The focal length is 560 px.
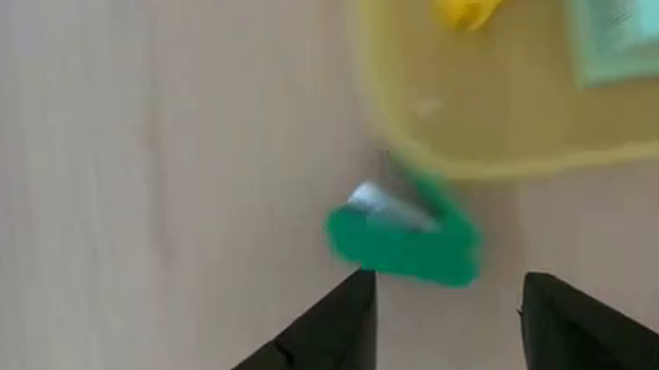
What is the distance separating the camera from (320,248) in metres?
0.143

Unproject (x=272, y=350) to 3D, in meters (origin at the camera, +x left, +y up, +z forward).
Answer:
(0.007, -0.021, 0.074)

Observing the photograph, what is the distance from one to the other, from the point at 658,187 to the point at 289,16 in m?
0.104

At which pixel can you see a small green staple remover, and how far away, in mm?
[405,236], 140 mm

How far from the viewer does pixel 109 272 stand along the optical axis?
0.149 metres

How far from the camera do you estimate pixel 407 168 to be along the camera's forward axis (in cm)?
14.2

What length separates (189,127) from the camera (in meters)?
0.148

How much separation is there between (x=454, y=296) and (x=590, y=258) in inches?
1.43

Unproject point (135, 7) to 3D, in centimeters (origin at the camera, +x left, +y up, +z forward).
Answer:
(4.9, 4.6, 15.1)

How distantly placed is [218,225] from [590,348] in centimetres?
9.8

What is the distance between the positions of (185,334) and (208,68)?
0.068m

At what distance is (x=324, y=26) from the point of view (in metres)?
0.145

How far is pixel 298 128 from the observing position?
0.145 m

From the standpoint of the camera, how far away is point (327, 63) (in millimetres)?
145

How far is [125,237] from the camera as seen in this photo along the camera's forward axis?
0.487ft
